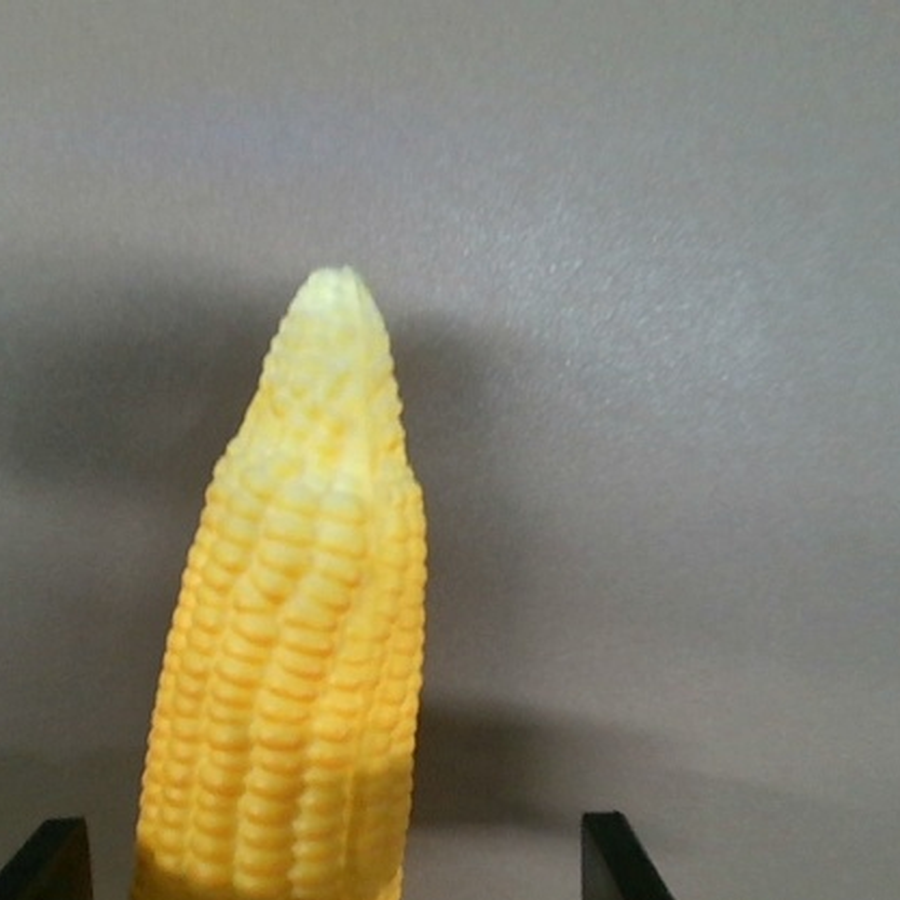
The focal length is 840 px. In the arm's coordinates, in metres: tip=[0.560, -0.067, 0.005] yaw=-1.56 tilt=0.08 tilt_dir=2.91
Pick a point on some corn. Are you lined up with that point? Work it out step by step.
Corn: pixel (275, 793)
Where the gripper would land: (338, 825)
Offset right in the image ≈ -0.006 m
Offset up in the image ≈ 0.028 m
Image right, in the arm's axes = (cos(yaw), sin(yaw)) = (cos(-1.56), sin(-1.56)) = (0.011, -1.000)
Image up, in the arm's axes = (-sin(yaw), cos(yaw)) = (1.000, 0.011)
Move = offset right × image right + offset up × image up = -0.006 × (0.011, -1.000) + 0.028 × (1.000, 0.011) = (0.028, 0.006) m
Target = tip + move = (0.560, -0.067) + (0.028, 0.006) = (0.588, -0.061) m
Distance to move = √(0.028² + 0.006²) = 0.029 m
Lined up (within 0.02 m)? 0.029 ≥ 0.02, so no
